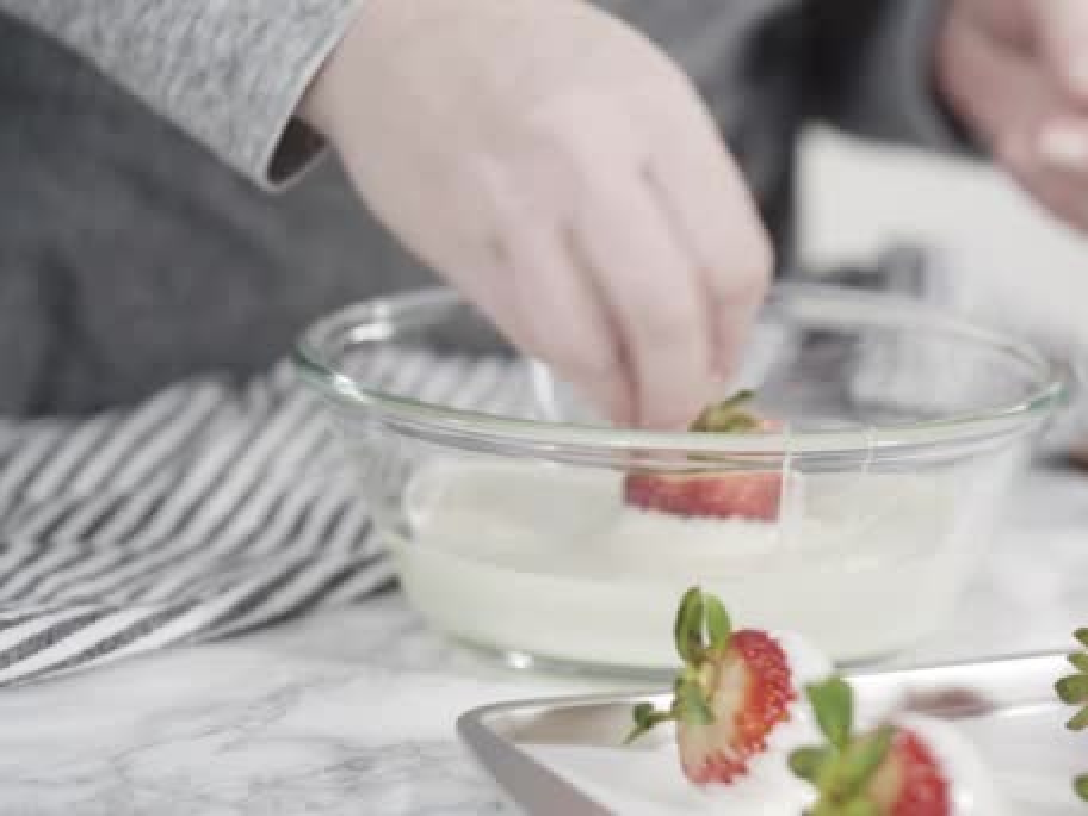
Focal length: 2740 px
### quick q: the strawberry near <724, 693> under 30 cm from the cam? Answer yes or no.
no

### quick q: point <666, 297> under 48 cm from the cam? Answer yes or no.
no

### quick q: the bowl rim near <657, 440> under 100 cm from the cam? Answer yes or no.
yes

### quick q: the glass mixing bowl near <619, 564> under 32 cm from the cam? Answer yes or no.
no

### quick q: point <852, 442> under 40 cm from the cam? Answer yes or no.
no

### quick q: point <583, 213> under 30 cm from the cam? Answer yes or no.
no

